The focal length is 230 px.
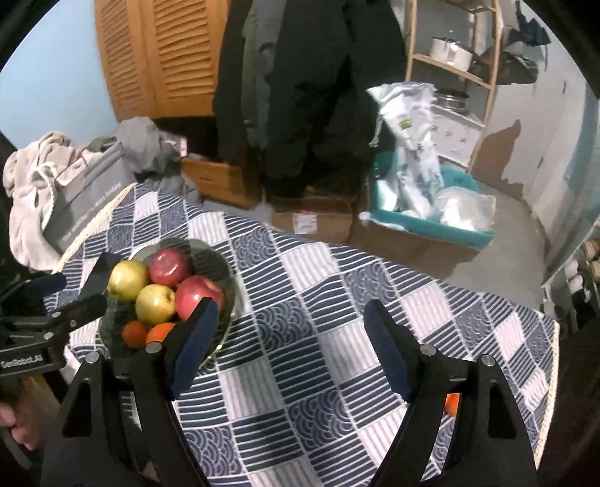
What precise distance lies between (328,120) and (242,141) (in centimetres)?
25.0

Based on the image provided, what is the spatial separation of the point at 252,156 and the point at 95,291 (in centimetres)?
55.6

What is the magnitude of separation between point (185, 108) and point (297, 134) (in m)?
0.48

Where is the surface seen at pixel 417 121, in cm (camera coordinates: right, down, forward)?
(32.7, -31.0, 46.7)

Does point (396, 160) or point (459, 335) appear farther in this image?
point (396, 160)

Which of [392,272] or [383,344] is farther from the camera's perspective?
[392,272]

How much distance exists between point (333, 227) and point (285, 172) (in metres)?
0.26

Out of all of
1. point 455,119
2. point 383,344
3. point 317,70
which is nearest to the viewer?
point 383,344

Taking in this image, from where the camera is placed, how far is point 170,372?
0.207 feet

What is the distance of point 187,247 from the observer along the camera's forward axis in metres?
0.37

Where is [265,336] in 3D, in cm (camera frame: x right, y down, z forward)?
(-3.3, 12.6, 29.3)

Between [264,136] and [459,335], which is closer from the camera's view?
[459,335]

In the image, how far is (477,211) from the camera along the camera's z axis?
0.44 m

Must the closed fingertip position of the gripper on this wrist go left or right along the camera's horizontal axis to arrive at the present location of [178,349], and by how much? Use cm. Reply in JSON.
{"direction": "left", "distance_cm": 4.3}

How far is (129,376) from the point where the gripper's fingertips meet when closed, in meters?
0.09

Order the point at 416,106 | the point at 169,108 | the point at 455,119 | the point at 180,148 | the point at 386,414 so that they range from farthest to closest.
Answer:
1. the point at 180,148
2. the point at 169,108
3. the point at 455,119
4. the point at 416,106
5. the point at 386,414

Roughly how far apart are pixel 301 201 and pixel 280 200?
0.267 feet

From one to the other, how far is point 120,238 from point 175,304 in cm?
27.4

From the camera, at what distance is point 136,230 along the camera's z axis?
0.44 meters

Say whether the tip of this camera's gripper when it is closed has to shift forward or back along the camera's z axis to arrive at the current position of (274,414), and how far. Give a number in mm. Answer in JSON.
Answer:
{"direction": "forward", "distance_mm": 87}

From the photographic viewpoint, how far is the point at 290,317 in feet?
1.01

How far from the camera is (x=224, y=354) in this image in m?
0.29

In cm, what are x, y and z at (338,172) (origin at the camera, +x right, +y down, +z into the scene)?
(14.5, -20.9, 66.1)

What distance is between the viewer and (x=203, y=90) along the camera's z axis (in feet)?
1.99

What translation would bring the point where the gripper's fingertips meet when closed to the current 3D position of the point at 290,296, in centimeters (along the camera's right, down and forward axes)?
(0.0, 4.2, 20.2)

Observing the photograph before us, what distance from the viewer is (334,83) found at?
0.43m

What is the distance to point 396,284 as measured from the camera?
1.084 feet
